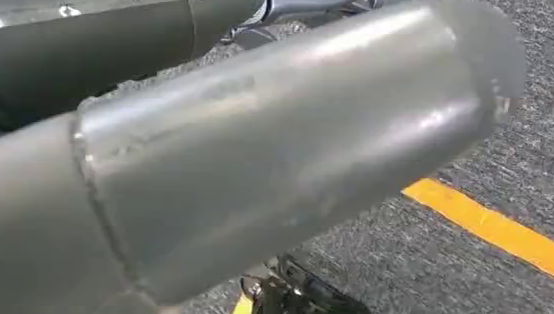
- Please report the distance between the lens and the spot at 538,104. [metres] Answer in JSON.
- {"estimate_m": 0.165}
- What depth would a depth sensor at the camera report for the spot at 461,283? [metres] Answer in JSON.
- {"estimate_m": 0.184}
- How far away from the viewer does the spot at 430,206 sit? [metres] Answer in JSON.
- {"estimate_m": 0.186}
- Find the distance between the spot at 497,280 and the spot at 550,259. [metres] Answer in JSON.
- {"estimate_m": 0.024}
